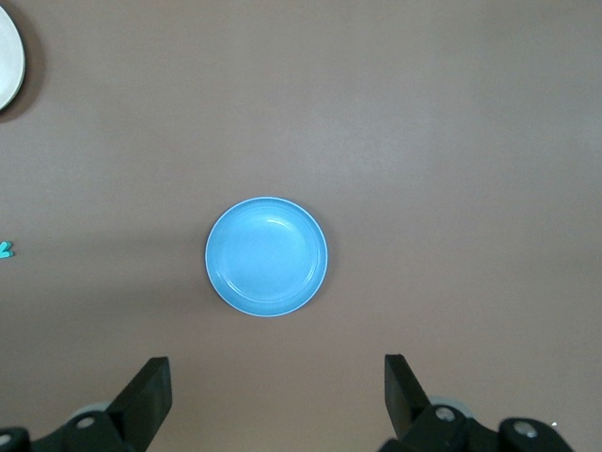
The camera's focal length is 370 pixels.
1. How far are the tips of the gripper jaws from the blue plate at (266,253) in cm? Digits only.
44.4
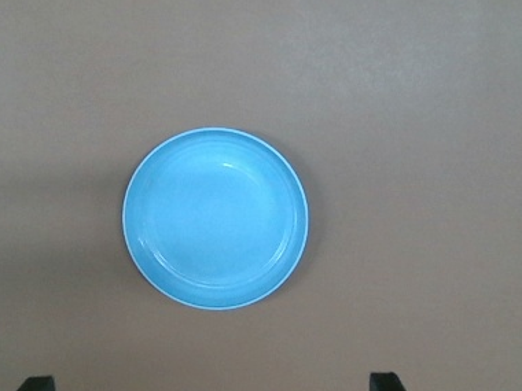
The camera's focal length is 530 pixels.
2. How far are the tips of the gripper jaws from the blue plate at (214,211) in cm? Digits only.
41.8
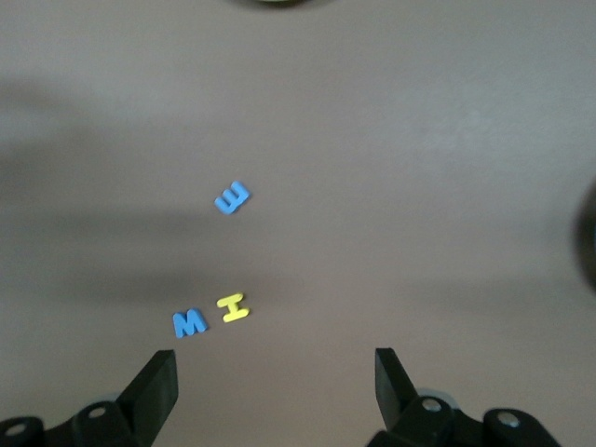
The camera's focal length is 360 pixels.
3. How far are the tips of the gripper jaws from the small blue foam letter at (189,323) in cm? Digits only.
31.1
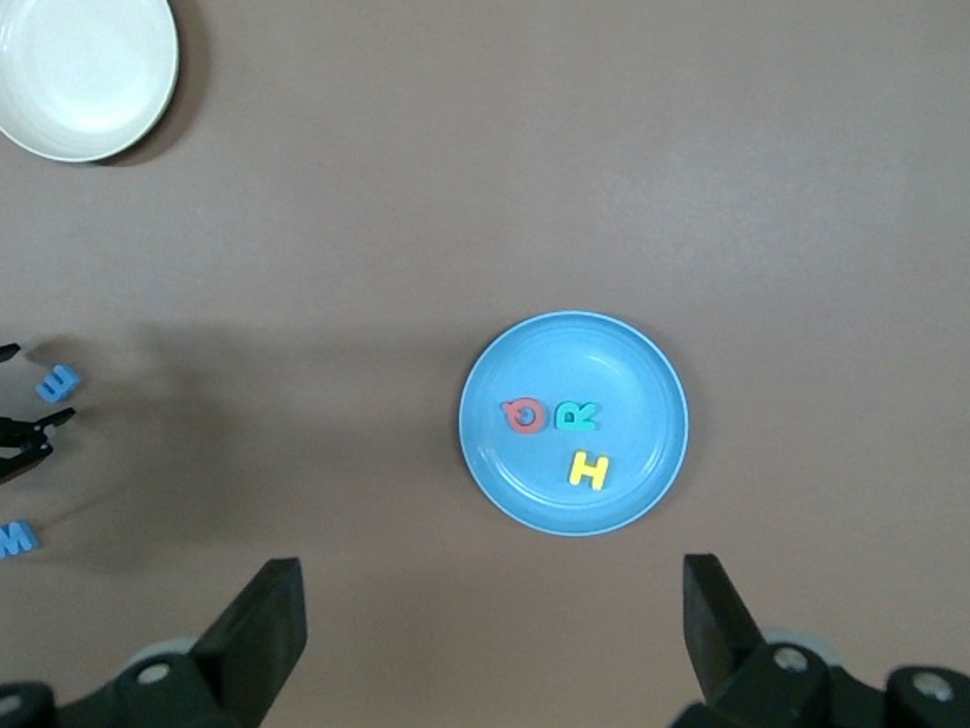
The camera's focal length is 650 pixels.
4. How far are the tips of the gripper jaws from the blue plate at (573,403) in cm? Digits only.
40.9
